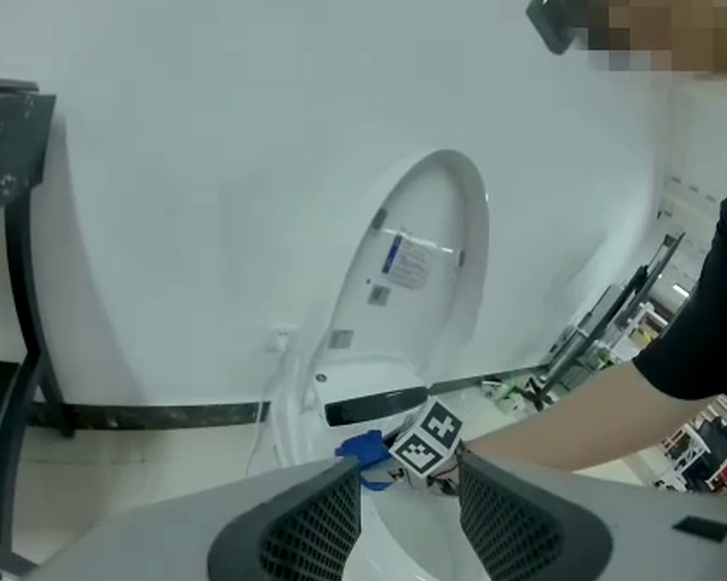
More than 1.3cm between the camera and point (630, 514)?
yes
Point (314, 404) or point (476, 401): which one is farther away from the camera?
point (476, 401)
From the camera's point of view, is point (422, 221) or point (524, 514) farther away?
point (422, 221)
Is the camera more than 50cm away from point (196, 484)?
yes
